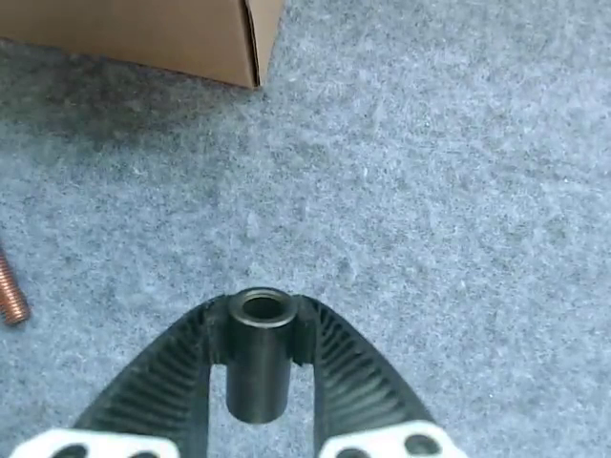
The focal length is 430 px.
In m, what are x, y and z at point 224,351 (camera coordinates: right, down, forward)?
(-0.023, 0.032, 0.114)

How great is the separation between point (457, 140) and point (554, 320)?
0.085 m

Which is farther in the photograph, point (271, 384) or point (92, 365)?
point (92, 365)

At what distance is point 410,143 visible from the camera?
0.188 meters

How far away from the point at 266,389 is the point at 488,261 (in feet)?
0.369

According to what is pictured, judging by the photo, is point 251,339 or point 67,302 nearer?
point 251,339

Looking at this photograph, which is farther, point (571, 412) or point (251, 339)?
point (571, 412)

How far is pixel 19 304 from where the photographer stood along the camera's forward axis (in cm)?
17.1

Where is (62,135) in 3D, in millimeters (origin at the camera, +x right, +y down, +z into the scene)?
(-109, -41, 187)

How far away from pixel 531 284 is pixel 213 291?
133mm

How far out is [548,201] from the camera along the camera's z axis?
185 millimetres

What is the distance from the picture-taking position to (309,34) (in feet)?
0.633

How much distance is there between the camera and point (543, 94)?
0.622 feet

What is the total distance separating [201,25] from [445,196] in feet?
0.381

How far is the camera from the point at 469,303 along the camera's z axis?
0.591ft

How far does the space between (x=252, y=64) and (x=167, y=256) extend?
86 mm

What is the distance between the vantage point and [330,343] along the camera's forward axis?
105 mm

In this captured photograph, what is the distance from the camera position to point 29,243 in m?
0.182

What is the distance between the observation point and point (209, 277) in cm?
18.1

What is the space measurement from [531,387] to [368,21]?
0.560 feet

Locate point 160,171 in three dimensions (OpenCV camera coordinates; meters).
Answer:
(-0.066, -0.025, 0.186)
